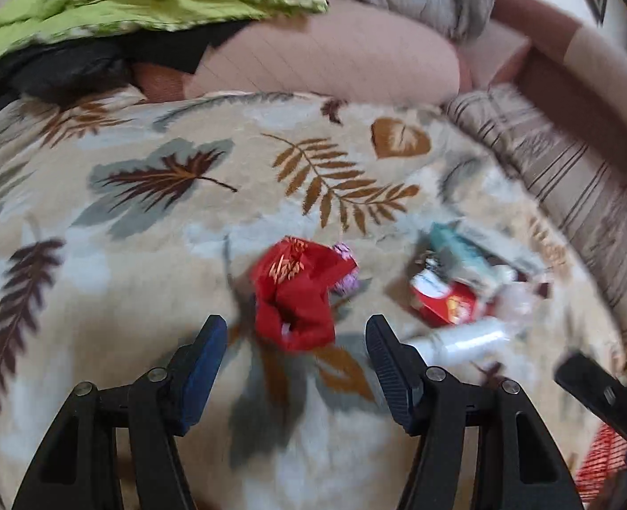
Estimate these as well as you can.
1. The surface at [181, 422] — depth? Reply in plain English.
From where the picture was taken, the surface at [181, 422] is about 2.5 inches away.
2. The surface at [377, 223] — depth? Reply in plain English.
From where the picture was taken, the surface at [377, 223] is about 9.7 inches away.
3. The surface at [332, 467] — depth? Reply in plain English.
From where the picture was taken, the surface at [332, 467] is about 4.8 inches away.
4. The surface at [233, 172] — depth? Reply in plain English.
From where the picture was taken, the surface at [233, 172] is about 9.5 inches away.
